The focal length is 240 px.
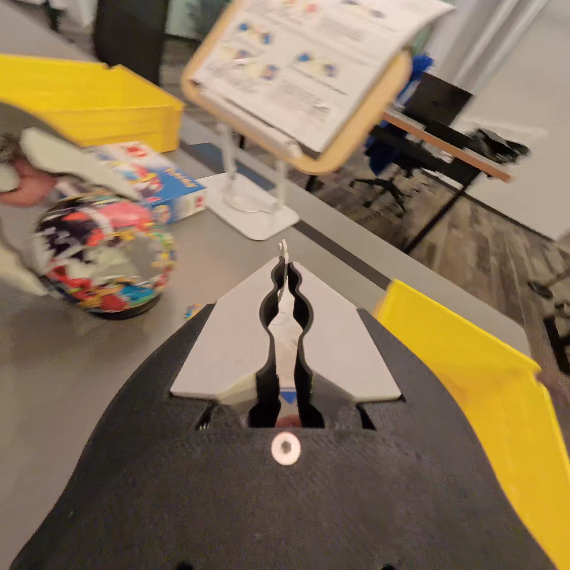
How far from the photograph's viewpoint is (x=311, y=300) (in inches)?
3.88

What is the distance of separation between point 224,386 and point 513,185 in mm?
4850

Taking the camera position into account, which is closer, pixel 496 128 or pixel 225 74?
pixel 225 74

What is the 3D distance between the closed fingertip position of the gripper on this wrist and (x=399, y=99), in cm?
196.1

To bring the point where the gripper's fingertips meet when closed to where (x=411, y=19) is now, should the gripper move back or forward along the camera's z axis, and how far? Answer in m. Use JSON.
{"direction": "forward", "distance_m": 0.220}

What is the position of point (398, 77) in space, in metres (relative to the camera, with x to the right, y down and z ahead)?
(0.171, -0.313, 0.361)

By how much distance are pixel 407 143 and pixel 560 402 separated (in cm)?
179.6

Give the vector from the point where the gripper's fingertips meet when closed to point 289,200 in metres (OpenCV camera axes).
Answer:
(0.011, -0.205, 0.467)

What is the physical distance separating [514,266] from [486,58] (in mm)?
2576

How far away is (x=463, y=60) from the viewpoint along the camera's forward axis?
2995 millimetres

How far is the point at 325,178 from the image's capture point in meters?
2.573

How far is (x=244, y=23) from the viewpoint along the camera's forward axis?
41.4cm

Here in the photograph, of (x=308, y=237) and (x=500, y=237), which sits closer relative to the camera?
(x=308, y=237)

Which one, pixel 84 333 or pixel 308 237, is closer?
pixel 84 333

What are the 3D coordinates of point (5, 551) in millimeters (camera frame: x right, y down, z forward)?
(-197, 188, 169)

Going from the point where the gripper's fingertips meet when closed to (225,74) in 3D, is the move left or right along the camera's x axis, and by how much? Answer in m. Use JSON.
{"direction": "left", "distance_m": 0.104}

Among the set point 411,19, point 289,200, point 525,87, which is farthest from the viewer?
point 525,87

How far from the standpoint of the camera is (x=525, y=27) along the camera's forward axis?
2.658 metres

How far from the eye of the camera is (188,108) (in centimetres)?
267.0

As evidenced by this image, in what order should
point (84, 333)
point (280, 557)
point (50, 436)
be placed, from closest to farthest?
point (280, 557) < point (50, 436) < point (84, 333)

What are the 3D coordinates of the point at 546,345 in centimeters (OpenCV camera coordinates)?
(195.4, 44.9, 178.7)

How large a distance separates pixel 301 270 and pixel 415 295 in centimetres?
28.8

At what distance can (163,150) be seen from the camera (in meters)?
0.574

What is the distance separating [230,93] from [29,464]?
531 mm

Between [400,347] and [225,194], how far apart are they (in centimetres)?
52.8

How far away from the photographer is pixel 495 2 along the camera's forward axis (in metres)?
2.666

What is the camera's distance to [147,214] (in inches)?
10.06
